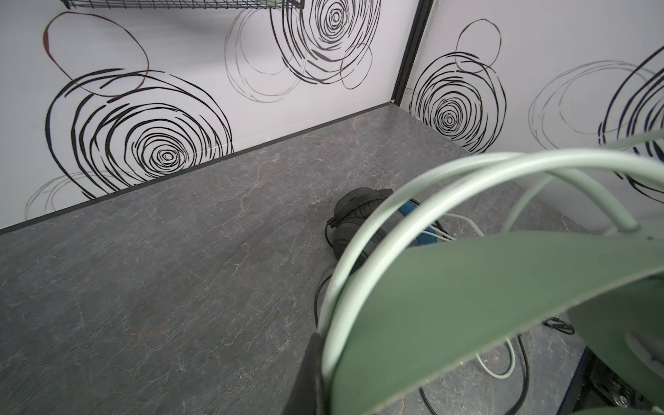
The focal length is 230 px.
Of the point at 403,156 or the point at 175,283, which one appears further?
the point at 403,156

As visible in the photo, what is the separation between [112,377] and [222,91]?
503 mm

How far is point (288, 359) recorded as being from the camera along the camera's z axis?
0.33 m

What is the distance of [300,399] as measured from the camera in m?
0.07

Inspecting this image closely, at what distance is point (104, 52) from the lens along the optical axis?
0.38 metres

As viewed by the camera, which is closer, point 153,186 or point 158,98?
point 158,98

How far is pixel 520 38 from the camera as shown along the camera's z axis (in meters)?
0.56

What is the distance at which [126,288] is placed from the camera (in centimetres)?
36.3

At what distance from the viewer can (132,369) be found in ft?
0.99

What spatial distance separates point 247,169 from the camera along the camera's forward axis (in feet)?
1.81

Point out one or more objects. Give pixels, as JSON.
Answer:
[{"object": "black headset", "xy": [353, 211]}]

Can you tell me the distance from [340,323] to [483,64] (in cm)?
81.0

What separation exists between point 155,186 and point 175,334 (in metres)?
0.31

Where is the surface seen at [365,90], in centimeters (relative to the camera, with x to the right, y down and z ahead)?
(11.9, -37.4, 77.0)

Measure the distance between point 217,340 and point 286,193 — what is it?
0.947 feet

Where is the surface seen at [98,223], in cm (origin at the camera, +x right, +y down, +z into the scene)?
(-42.8, 2.2, 42.8)

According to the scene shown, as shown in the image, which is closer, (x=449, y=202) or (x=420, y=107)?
(x=449, y=202)

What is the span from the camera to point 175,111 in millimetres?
490
